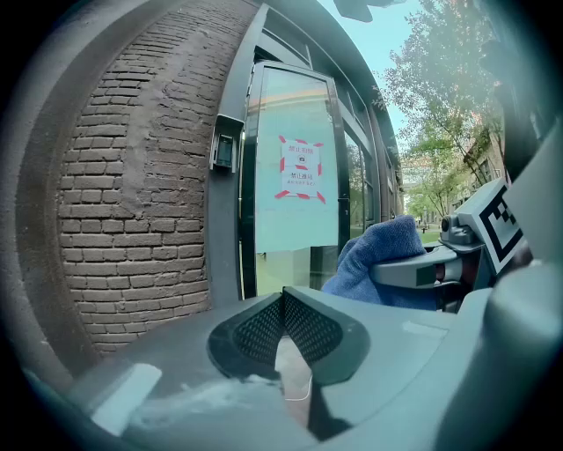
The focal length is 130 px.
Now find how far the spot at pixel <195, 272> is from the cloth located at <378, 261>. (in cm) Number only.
74.8
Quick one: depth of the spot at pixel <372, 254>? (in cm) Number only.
14.3
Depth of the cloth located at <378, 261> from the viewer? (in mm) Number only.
140
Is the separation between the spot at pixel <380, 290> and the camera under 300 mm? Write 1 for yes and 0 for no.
1
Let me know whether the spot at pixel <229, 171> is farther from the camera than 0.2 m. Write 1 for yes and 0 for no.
1
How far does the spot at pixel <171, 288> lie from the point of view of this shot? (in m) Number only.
0.494
